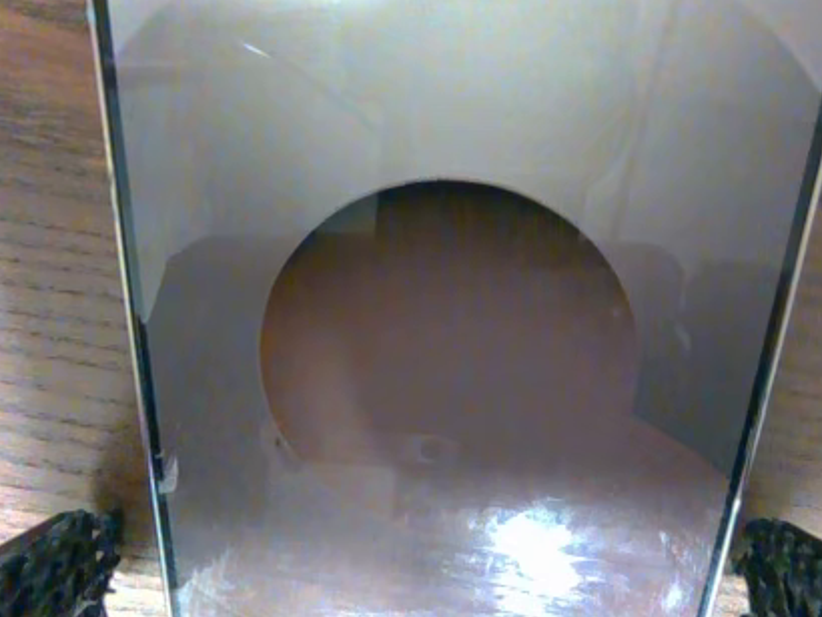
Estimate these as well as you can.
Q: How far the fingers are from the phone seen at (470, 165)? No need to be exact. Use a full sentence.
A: The distance separating the phone seen at (470, 165) from the fingertips is 6 centimetres.
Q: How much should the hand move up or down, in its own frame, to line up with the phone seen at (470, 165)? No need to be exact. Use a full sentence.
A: In gripper coordinates, the vertical correction needed to align with the phone seen at (470, 165) is 6 centimetres up.
